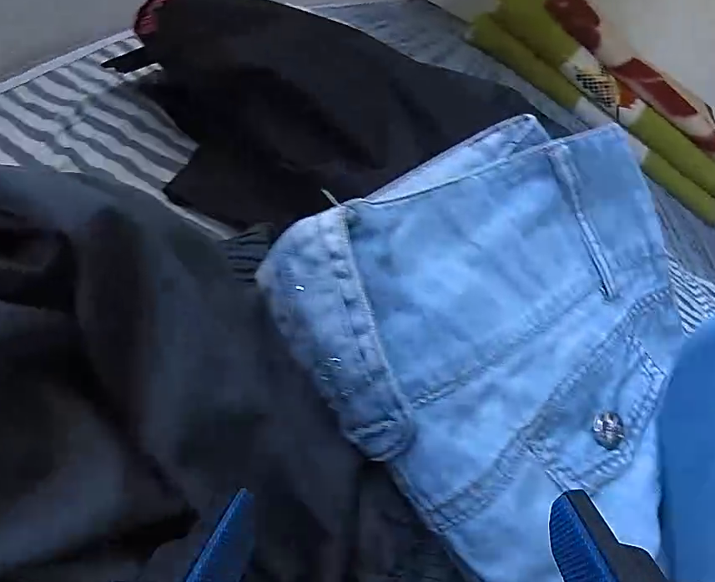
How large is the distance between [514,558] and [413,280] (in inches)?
4.44

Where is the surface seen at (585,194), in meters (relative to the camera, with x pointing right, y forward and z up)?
(0.115, 0.241, 0.052)

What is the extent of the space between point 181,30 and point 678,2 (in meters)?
1.693

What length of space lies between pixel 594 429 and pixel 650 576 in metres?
0.159

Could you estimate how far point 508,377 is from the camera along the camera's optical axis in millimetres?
201

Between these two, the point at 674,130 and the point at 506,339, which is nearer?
the point at 506,339

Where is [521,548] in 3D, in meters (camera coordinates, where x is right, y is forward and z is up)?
(0.061, 0.167, -0.096)

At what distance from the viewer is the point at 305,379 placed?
183 millimetres

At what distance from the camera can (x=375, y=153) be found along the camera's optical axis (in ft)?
0.847

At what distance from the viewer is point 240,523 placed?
9.4cm

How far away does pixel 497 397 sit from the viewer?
0.638 feet

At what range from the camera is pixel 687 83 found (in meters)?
1.357

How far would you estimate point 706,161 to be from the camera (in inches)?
44.64

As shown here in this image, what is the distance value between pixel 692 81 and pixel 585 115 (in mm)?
586

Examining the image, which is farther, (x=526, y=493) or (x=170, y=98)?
(x=170, y=98)

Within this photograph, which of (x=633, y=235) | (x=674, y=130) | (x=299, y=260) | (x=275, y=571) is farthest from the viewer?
(x=674, y=130)

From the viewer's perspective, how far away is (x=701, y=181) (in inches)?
45.58

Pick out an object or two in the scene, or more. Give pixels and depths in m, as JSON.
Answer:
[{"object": "black garment", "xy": [302, 103], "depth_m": 0.262}]
